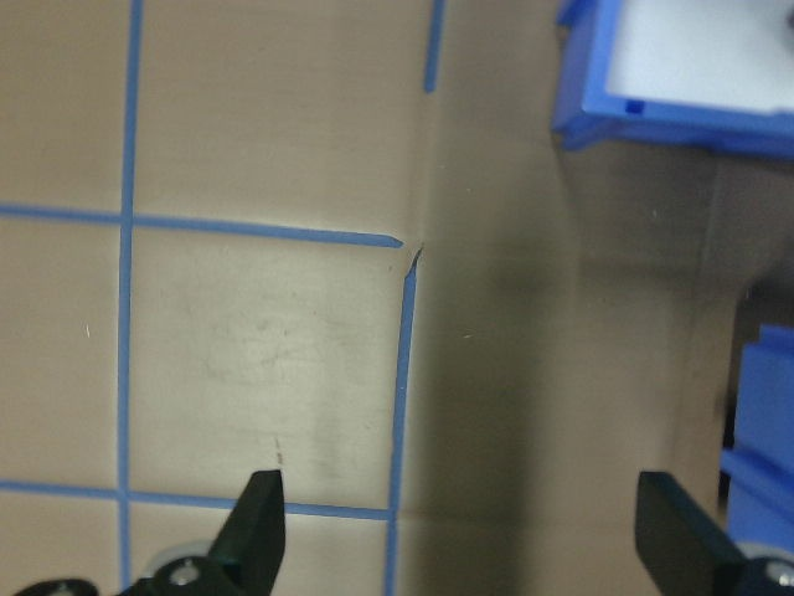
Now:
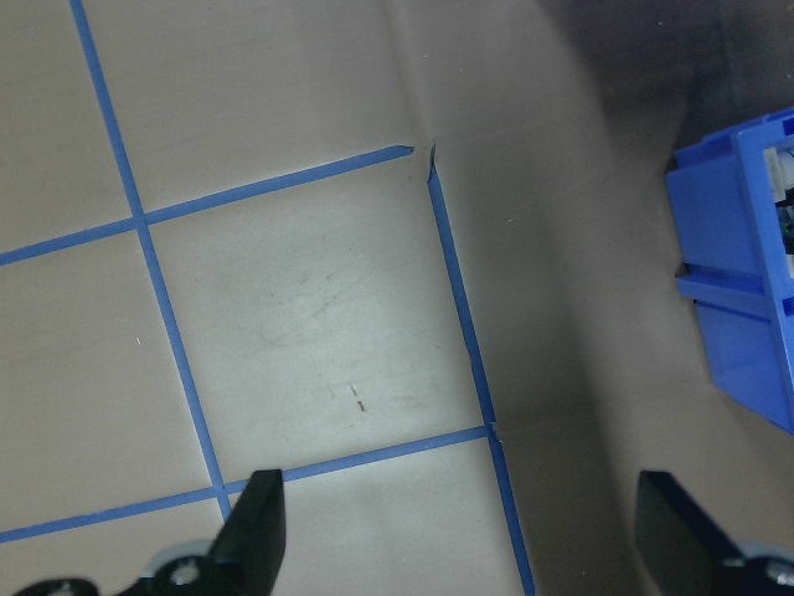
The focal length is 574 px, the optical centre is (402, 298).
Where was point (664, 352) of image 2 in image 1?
[566, 496]
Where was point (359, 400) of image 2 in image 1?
[279, 452]
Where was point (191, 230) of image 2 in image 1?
[172, 246]
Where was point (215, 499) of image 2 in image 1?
[115, 502]
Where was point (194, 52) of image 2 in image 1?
[229, 86]
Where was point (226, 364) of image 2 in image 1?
[164, 380]
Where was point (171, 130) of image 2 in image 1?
[184, 149]
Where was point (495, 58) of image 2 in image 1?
[502, 190]
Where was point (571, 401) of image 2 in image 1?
[470, 513]
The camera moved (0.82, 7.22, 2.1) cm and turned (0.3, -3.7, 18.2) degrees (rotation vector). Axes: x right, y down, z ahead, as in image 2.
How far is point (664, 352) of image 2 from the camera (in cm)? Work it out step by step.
Match in image 1: (566, 496)
Lens distortion: small
Without the rotation = (566, 496) rotated by (-0.3, 3.7, -18.2) degrees = (663, 435)
Parallax in y = 435 − 352 = 83 px
Pixels from centre = 435 − 298 = 137 px
Depth = (focal length × move down − pixels from centre × move ahead) / parallax = (574 × 7.22 − 137 × 2.1) / 83 = (4144.28 − 287.7) / 83 = 3856.58 / 83 = 46.5 cm
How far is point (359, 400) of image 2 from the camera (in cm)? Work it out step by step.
Match in image 1: (279, 452)
Lens distortion: small
Without the rotation = (279, 452) rotated by (-0.3, 3.7, -18.2) degrees = (371, 479)
Parallax in y = 479 − 400 = 79 px
Pixels from centre = 479 − 298 = 181 px
Depth = (focal length × move down − pixels from centre × move ahead) / parallax = (574 × 7.22 − 181 × 2.1) / 79 = (4144.28 − 380.1) / 79 = 3764.18 / 79 = 47.6 cm
